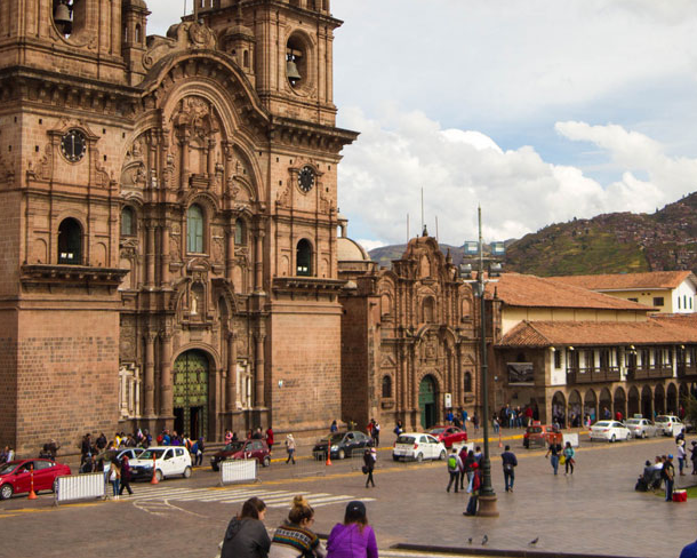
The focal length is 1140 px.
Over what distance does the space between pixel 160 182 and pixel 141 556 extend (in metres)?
24.1

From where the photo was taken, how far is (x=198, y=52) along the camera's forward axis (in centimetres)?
4629

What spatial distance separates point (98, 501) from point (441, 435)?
887 inches

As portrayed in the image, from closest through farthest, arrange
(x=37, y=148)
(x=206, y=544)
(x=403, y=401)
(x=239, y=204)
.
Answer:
(x=206, y=544), (x=37, y=148), (x=239, y=204), (x=403, y=401)

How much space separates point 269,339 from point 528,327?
2313 cm

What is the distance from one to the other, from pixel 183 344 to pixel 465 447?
1391 centimetres

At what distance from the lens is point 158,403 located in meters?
44.5

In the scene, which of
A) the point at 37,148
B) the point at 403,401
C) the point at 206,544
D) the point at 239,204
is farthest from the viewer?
the point at 403,401

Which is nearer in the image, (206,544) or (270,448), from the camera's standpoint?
(206,544)

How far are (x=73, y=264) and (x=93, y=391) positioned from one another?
4.64 metres

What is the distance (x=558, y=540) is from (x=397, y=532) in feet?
12.0

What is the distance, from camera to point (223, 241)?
1892 inches

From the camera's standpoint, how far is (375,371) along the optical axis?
58399 millimetres

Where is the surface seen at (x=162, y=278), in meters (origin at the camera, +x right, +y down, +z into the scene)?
(-7.37, -0.02, 44.86)

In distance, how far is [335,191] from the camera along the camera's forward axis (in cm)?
5371

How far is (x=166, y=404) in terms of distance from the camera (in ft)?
146

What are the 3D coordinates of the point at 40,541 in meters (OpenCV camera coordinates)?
(-6.85, 5.83, 25.20)

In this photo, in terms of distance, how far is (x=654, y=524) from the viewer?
27917 millimetres

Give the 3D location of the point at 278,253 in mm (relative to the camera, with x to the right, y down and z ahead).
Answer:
(-3116, -1142, 50296)

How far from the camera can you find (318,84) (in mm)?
53412

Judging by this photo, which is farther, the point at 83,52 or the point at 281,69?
the point at 281,69

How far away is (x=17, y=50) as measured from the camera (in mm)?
39373
